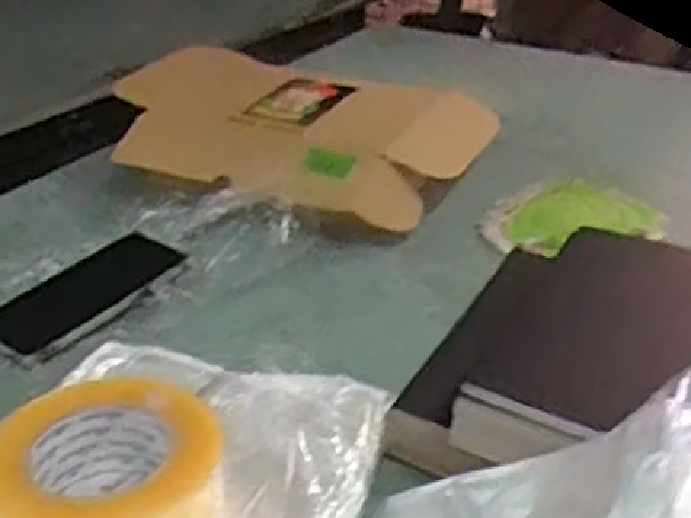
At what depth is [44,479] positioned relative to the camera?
1.761ft

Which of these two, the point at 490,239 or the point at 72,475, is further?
the point at 490,239

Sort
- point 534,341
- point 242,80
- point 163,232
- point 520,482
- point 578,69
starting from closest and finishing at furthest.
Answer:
point 520,482 < point 534,341 < point 163,232 < point 242,80 < point 578,69

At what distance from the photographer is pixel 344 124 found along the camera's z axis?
91.7 centimetres

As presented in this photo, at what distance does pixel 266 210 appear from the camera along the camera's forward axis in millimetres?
823

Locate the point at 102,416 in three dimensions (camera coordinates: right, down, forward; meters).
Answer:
(-0.144, 0.094, 0.549)

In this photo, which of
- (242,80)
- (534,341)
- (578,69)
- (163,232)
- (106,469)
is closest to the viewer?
(106,469)

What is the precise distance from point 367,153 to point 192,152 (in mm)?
245

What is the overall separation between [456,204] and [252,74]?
11.14 inches

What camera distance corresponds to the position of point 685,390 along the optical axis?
465mm

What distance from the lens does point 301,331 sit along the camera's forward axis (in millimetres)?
736

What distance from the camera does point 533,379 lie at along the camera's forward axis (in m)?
0.606

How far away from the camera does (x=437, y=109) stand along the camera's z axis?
3.051 feet

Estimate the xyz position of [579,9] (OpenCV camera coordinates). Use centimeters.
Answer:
(58.4, -62.3, 233.6)

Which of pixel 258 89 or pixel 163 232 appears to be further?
pixel 258 89

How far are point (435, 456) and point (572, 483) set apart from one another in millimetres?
144

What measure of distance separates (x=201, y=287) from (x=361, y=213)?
0.510 feet

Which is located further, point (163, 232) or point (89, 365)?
point (163, 232)

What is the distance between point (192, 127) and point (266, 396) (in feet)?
1.565

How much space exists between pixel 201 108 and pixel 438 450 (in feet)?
1.775

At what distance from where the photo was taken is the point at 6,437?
1.705ft

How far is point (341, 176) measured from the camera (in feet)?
2.743

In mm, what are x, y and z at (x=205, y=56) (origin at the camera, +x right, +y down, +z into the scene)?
(-151, -220, 1005)
